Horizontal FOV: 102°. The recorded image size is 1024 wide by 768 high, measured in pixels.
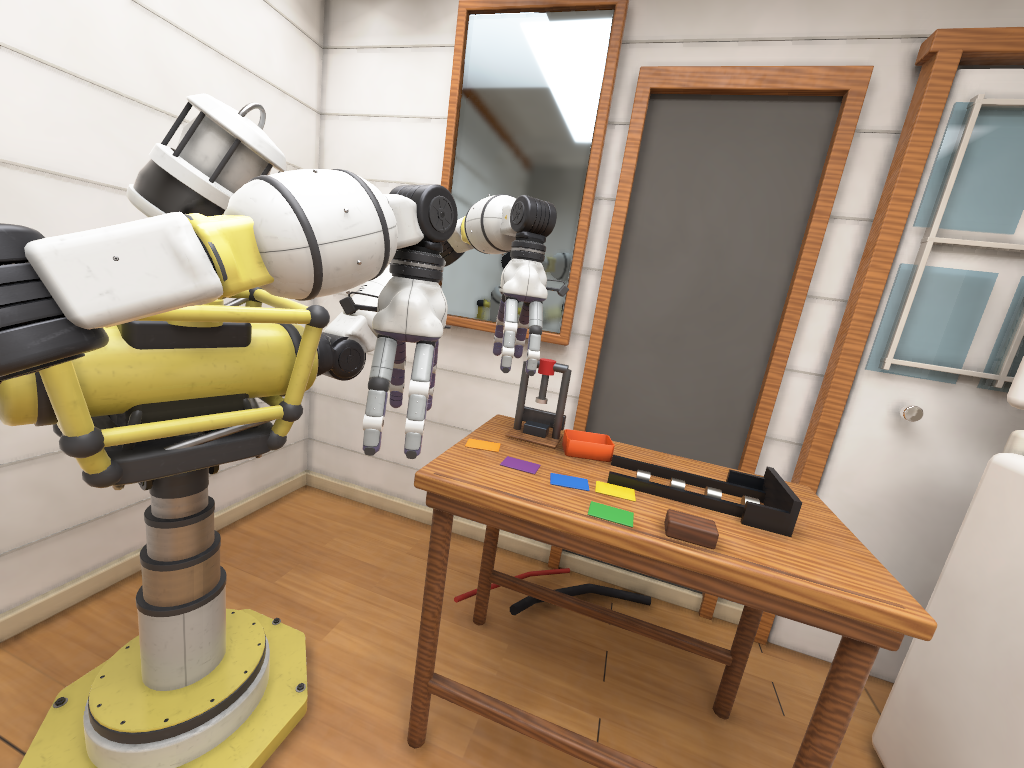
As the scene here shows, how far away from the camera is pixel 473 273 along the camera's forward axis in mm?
1756

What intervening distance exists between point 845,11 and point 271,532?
9.379 feet

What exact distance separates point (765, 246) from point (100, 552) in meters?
2.528

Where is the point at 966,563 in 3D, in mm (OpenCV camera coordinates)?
(1170, 462, 1064)

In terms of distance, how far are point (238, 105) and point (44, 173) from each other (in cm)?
69.0

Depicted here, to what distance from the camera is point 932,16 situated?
4.079 ft

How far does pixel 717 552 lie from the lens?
30.10 inches

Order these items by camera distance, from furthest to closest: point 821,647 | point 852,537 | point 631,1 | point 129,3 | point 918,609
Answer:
point 821,647 → point 631,1 → point 129,3 → point 852,537 → point 918,609

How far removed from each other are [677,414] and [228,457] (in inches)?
58.04

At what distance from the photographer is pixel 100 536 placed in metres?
1.396

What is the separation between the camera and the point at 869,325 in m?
1.339

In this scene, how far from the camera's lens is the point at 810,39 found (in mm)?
1334

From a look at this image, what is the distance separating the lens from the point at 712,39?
1411mm

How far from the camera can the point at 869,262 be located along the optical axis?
1316 mm

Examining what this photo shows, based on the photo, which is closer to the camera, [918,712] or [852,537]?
[852,537]

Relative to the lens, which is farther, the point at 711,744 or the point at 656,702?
the point at 656,702

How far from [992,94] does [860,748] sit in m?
1.963

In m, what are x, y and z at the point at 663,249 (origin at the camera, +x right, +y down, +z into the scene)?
(0.571, -0.507, 1.557)

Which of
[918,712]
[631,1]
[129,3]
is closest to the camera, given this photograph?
[918,712]

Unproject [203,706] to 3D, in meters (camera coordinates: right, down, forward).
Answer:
(-0.716, 0.748, 0.958)

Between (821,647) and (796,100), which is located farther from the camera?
(821,647)

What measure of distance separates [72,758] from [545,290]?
149.4 cm

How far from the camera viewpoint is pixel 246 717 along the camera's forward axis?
104.7cm
